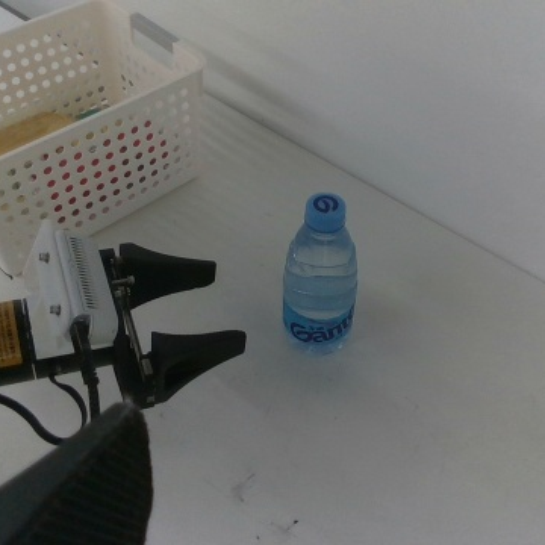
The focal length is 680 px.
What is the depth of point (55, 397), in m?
0.574
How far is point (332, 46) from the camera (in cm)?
70.9
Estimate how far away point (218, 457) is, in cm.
54.8
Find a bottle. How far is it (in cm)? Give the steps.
Pixel: (321, 273)
Opposite edges: (285, 270), (358, 270)
Span in the image = 358 - 285 = 73 px
Physical span: about 6.0 cm
Distance from the camera = focal length * physical span / span in the image = 680 * 6.0 / 73 = 55.9 cm
